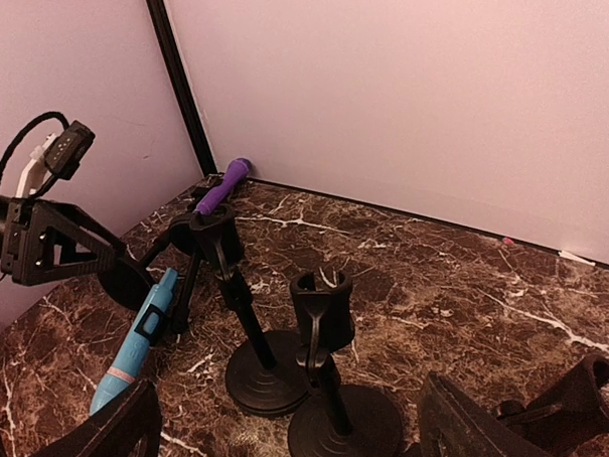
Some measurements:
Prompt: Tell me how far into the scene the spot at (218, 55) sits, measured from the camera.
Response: About 65.4 cm.

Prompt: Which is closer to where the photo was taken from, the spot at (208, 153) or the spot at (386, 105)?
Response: The spot at (386, 105).

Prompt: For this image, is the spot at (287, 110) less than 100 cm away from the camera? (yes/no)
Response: Yes.

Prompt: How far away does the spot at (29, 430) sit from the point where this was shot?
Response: About 31.5 cm.

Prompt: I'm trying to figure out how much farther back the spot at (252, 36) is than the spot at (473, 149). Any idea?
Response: About 11.4 cm.

